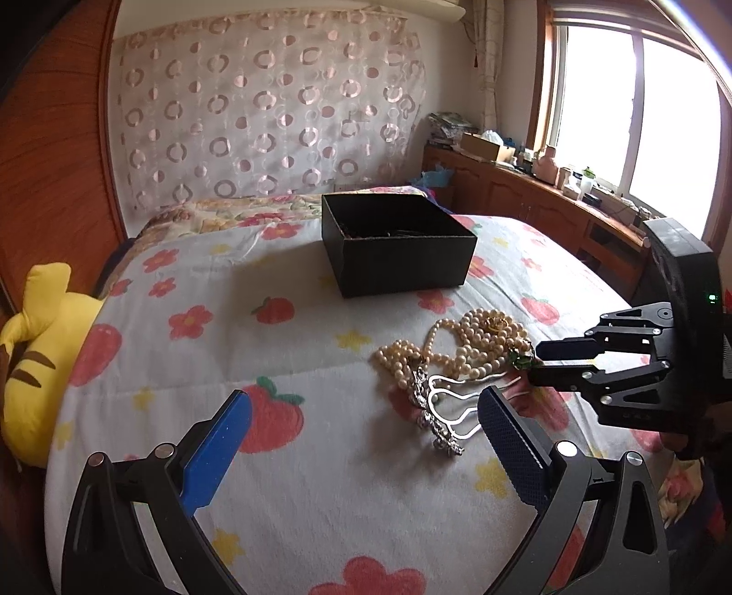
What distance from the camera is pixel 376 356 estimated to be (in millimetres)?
200

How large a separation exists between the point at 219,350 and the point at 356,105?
2.105m

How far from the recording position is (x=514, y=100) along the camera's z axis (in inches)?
56.94

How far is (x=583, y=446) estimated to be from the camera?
0.455ft

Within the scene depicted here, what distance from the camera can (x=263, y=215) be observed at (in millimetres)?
1099

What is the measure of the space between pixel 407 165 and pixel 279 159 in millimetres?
1019

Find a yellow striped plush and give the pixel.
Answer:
[32,357]

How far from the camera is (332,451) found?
142 millimetres

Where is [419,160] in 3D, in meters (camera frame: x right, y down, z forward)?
(0.450, -1.258, 2.082)

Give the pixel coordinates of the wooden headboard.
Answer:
(51,160)

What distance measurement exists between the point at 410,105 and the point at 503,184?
3.307 feet

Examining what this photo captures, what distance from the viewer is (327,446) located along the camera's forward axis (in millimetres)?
144

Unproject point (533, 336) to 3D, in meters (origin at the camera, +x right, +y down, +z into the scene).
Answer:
(0.154, 0.023, 0.225)

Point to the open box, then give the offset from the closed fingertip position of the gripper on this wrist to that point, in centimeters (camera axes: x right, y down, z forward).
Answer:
[398,247], offset (2.7, -8.7, 9.5)

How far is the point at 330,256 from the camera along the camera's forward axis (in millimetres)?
281

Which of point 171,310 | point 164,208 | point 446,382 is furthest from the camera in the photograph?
point 164,208

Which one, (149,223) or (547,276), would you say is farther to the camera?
(149,223)

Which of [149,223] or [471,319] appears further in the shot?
[149,223]

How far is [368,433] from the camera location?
15.3 cm

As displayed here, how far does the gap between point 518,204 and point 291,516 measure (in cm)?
171.4
